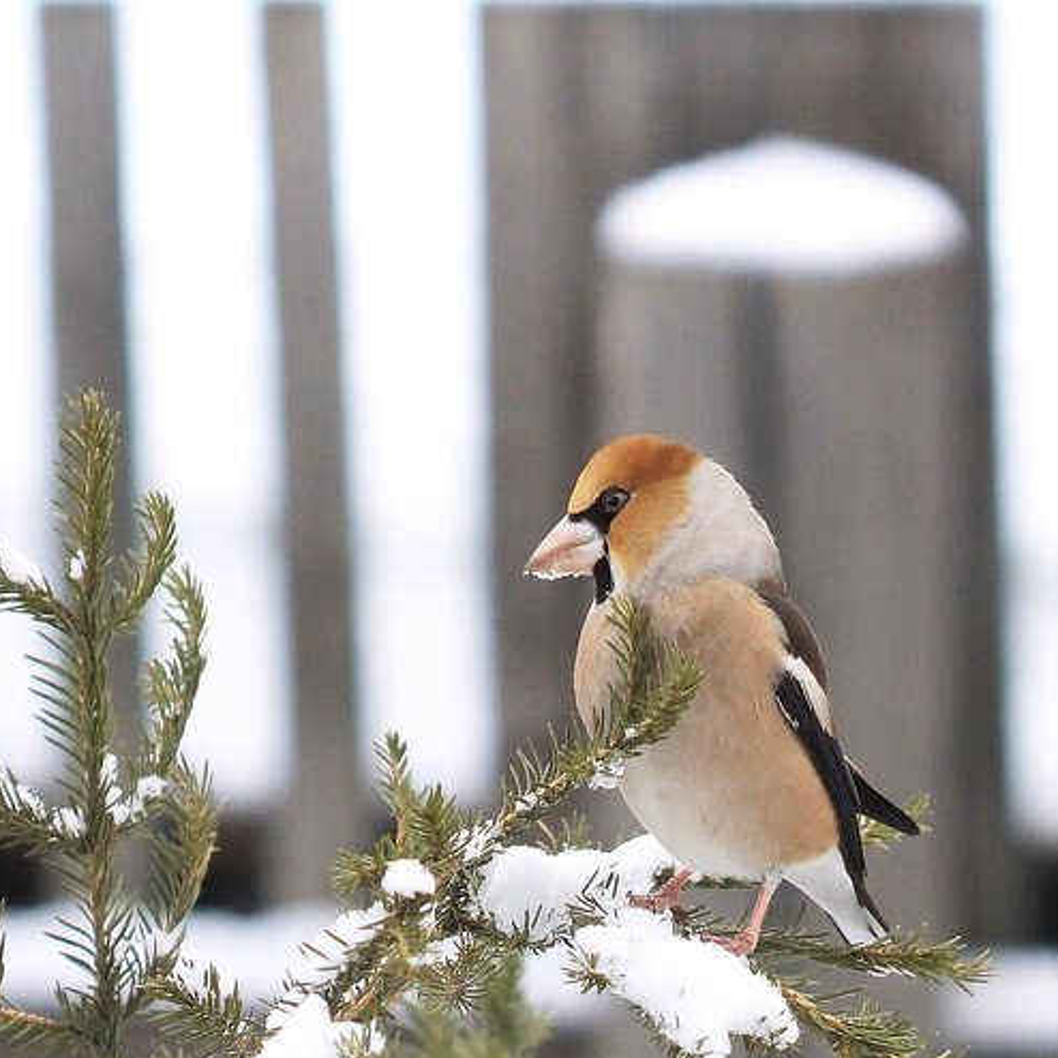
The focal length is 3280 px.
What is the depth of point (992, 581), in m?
1.791
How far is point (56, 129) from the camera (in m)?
1.801
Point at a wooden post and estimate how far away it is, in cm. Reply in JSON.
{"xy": [889, 626], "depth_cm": 170.4}
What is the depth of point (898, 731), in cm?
169.9
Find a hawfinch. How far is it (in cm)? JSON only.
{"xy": [744, 697], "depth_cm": 104.0}
